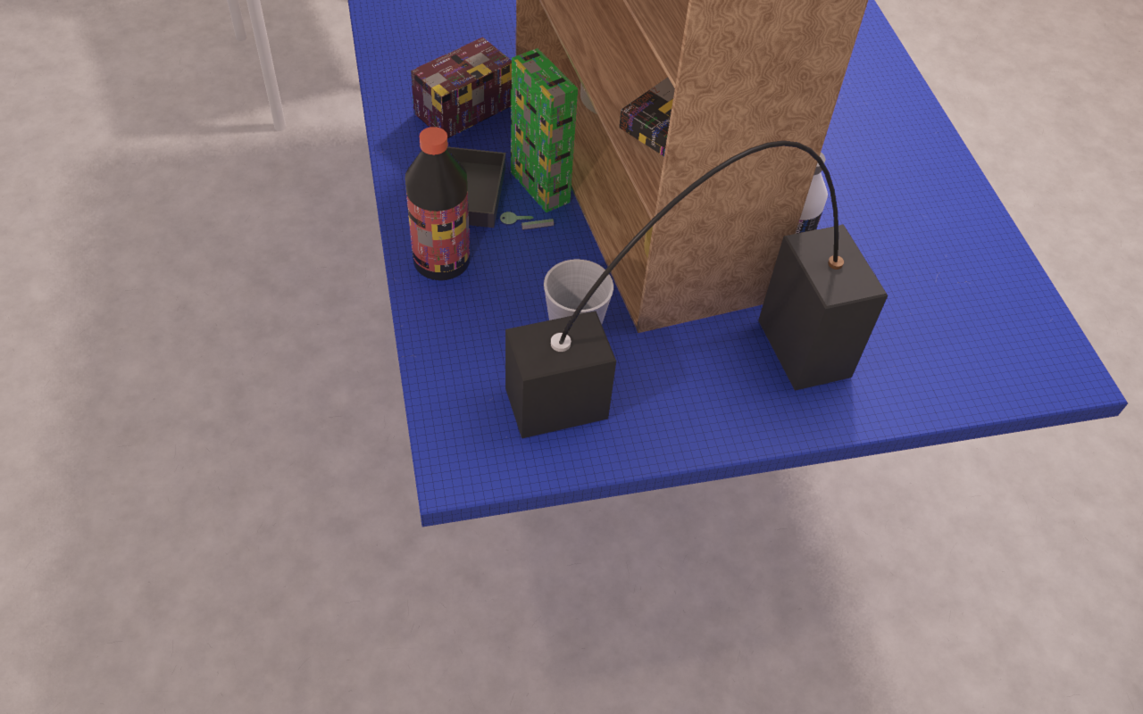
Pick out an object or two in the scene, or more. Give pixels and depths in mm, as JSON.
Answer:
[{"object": "key", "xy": [513, 218], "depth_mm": 1361}, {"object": "box", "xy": [463, 87], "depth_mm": 1402}]

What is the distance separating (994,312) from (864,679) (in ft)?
2.66

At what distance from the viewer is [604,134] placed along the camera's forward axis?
1464 mm

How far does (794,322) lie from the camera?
118.4 cm

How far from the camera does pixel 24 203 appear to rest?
2.42 m

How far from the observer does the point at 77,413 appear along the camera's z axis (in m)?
2.09

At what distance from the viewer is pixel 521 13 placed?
147.4 centimetres

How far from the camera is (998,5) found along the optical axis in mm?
3084

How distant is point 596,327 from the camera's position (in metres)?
1.12

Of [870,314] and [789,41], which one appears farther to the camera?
[870,314]

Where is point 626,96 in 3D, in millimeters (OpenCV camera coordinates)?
(64, -302, 1239)

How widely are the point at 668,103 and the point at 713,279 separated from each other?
20.5cm

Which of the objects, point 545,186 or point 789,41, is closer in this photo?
point 789,41

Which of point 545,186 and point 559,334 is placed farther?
point 545,186

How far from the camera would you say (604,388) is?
3.717 ft

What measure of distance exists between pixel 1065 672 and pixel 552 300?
1.29 m

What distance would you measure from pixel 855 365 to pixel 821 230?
0.533 feet

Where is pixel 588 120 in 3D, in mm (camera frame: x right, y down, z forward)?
(23, -329, 1480)
